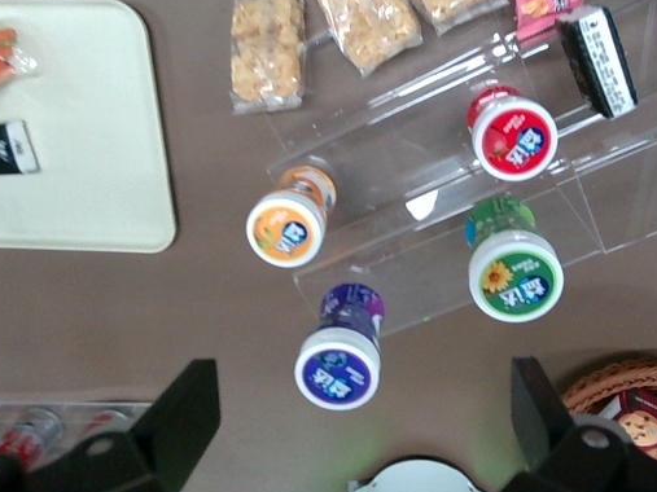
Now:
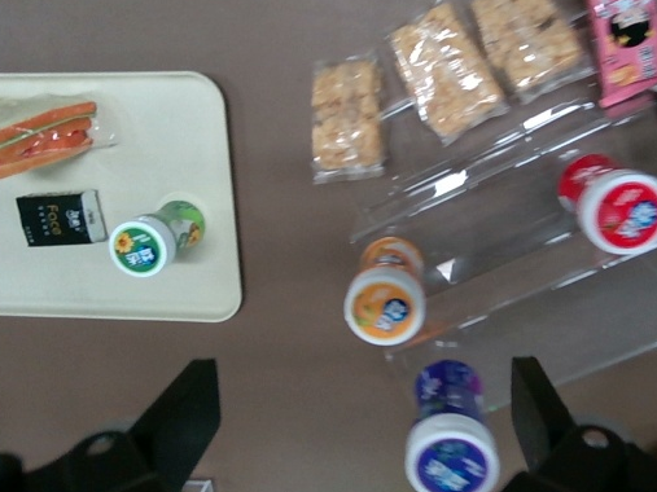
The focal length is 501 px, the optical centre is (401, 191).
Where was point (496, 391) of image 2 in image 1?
[399, 314]
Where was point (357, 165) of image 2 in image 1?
[275, 95]
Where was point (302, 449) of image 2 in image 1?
[241, 374]
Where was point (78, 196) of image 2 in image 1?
[3, 126]
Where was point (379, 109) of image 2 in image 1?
[299, 39]
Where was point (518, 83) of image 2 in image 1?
[433, 13]
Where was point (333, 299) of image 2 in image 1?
hidden
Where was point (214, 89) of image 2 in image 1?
[135, 18]
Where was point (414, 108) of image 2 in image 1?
[334, 38]
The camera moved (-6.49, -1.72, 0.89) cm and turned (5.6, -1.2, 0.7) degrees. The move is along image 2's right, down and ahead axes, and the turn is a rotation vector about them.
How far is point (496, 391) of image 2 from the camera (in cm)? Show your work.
Match in image 1: (399, 314)
Lens distortion: small
With the camera's turn undone = (399, 314) rotated by (-5.6, 1.2, -0.7) degrees = (411, 367)
Disparity in x = 411 - 496 = -85 px
Pixels from centre = 411 - 401 = 10 px
Depth = (focal length * move right - pixels from centre * move ahead) / disparity = (501 * (-6.49) - 10 * 0.89) / (-85) = (-3251.49 - 8.9) / (-85) = -3260.39 / (-85) = 38.4 cm
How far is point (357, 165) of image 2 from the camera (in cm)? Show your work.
Match in image 1: (275, 95)
Lens distortion: small
With the camera's turn undone = (275, 95) rotated by (-5.6, 1.2, -0.7) degrees = (287, 147)
Disparity in x = 287 - 357 = -70 px
Pixels from centre = 287 - 401 = -114 px
Depth = (focal length * move right - pixels from centre * move ahead) / disparity = (501 * (-6.49) - (-114) * 0.89) / (-70) = (-3251.49 - (-101.46)) / (-70) = -3150.03 / (-70) = 45.0 cm
